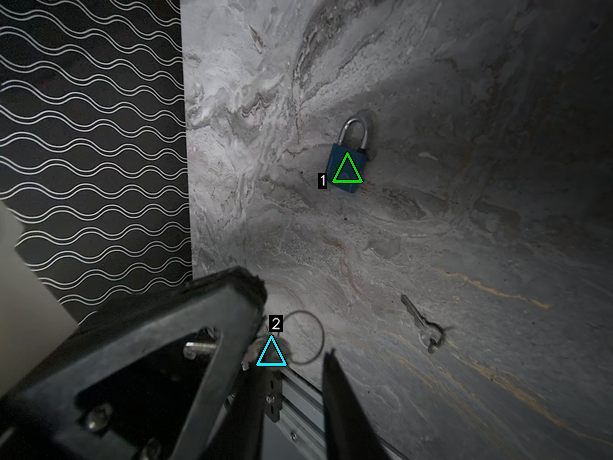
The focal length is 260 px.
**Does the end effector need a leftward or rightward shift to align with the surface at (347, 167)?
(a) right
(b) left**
a

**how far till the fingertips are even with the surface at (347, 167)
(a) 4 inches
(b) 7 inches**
b

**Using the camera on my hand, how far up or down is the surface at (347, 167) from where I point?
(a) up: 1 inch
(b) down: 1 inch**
a

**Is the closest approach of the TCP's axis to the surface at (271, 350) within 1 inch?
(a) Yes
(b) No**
a

